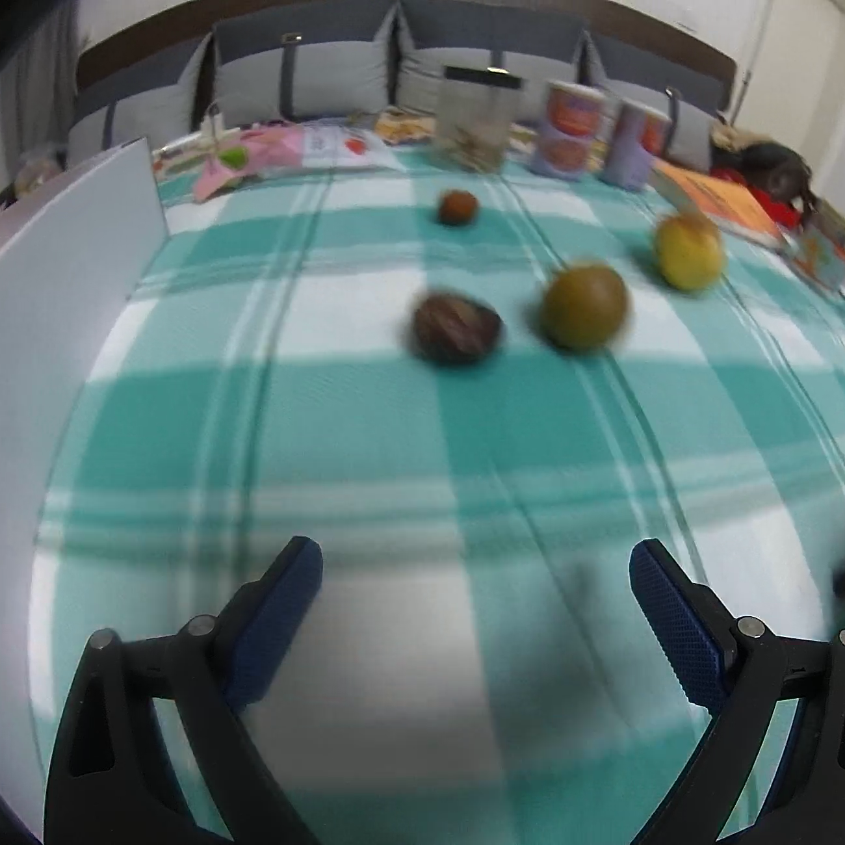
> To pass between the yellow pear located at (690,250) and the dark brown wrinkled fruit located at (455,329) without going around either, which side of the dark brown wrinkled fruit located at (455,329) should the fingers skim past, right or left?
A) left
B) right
B)
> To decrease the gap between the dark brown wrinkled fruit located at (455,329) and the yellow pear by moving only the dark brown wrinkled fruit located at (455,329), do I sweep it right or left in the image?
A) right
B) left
A)
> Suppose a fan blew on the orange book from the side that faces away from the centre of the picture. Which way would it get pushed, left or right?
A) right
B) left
B)
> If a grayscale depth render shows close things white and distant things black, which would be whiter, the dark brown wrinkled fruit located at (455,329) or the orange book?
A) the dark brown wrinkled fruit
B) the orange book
A)
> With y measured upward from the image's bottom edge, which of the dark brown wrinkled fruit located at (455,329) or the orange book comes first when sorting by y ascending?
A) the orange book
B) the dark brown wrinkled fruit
B)
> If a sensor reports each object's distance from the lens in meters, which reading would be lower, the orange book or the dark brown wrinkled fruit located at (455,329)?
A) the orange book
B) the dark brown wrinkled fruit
B)
